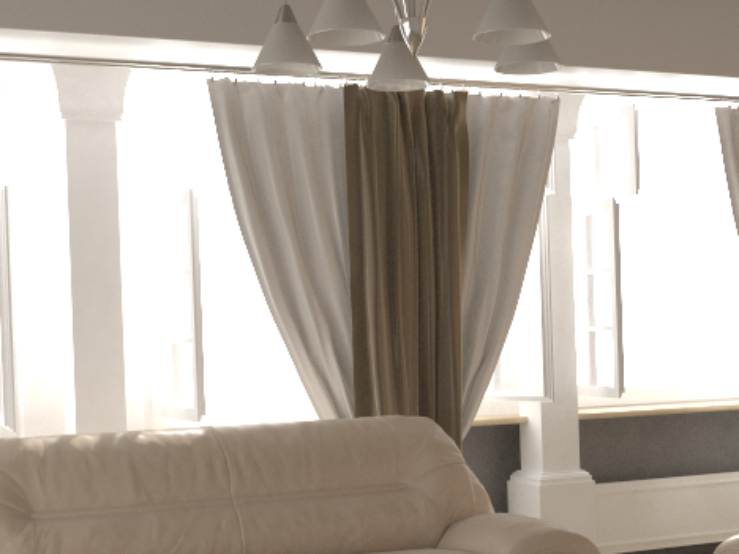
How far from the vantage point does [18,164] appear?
231 inches

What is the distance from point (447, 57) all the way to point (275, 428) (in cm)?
175

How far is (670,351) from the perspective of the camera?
729cm

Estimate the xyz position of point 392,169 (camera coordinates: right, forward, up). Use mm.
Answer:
(94, 5667, 429)

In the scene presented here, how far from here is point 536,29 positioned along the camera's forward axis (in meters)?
2.96

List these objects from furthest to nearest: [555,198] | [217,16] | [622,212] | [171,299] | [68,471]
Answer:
[622,212]
[555,198]
[171,299]
[217,16]
[68,471]

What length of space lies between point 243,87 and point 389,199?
2.37 ft

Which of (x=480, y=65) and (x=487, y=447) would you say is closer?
(x=480, y=65)

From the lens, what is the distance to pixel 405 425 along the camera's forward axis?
500 cm

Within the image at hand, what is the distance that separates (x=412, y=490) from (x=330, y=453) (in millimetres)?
317

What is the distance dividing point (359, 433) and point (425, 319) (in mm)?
930

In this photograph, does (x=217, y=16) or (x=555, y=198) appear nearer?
(x=217, y=16)

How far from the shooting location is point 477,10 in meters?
5.75

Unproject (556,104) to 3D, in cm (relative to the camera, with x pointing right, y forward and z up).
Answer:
(81, 608, 74)

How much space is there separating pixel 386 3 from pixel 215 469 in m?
2.05

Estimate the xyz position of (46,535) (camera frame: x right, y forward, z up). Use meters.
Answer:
(-0.98, 4.27, -0.79)

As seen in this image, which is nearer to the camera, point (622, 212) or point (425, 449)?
point (425, 449)

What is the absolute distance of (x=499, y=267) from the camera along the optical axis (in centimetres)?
589

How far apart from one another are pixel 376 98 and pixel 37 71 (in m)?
1.36

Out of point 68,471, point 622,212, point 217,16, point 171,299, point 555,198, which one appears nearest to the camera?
point 68,471

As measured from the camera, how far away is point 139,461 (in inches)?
178

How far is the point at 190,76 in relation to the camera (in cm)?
592

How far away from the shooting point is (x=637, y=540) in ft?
22.5
